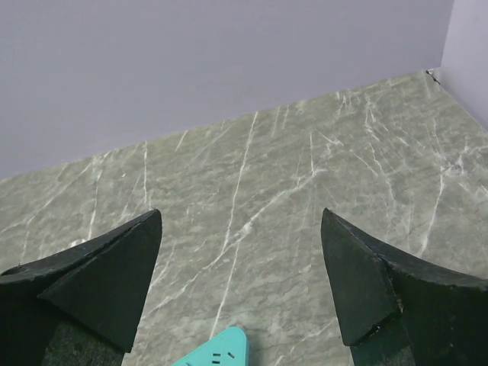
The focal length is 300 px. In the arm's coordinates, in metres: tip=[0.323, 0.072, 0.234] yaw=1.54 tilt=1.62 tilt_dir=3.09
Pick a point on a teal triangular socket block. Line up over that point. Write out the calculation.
Teal triangular socket block: pixel (227, 350)
Going straight down, the gripper lands at: (303, 343)
Error right in the image ≈ -0.072 m
Error up in the image ≈ -0.010 m
Image right, in the arm's axes = (cos(yaw), sin(yaw)) = (cos(1.54), sin(1.54)) = (0.031, 1.000)
Image up, in the arm's axes = (-sin(yaw), cos(yaw)) = (-1.000, 0.031)
Move = error right * image right + error up * image up = -0.072 * (0.031, 1.000) + (-0.010) * (-1.000, 0.031) = (0.008, -0.072) m
Goal = tip + move = (0.323, 0.072) + (0.008, -0.072) = (0.331, 0.000) m
Distance to move = sqrt(0.008^2 + (-0.072)^2) = 0.072 m
Lined up to begin with (within 0.02 m)? 0.072 >= 0.02, so no
